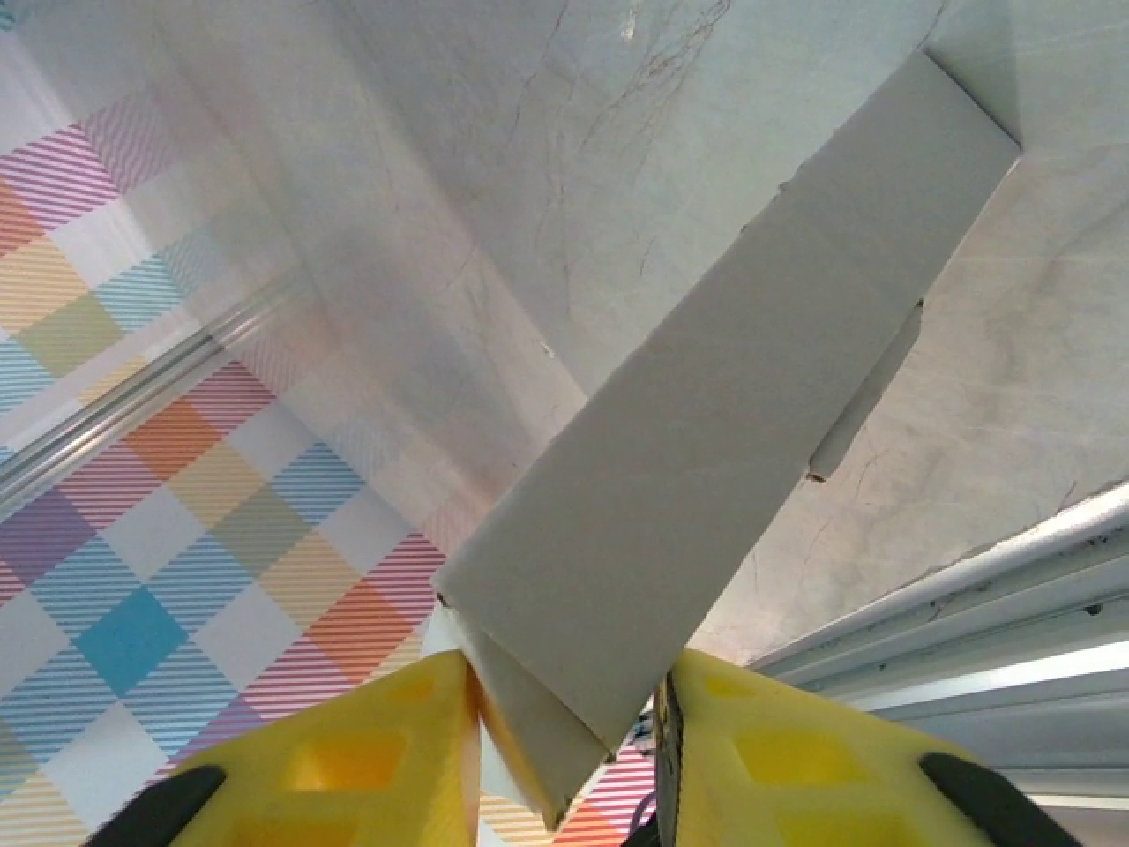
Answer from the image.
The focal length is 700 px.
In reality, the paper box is 1.1 inches wide.
